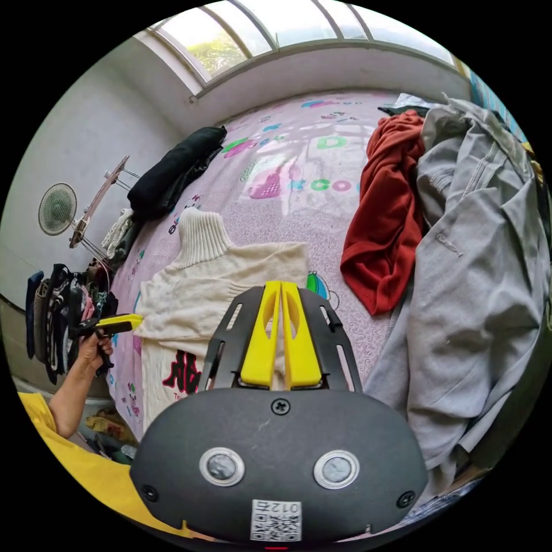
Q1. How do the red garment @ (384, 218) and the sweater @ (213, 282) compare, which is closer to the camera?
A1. Pretty sure it's the red garment.

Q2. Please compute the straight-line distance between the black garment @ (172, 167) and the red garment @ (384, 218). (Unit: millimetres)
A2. They're about 777 mm apart.

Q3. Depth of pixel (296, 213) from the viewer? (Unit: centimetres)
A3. Roughly 28.6 cm from the viewpoint.

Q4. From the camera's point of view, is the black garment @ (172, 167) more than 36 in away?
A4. no

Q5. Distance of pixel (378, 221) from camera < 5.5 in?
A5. no

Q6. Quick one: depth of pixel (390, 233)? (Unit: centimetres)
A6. Its depth is about 17.9 cm.

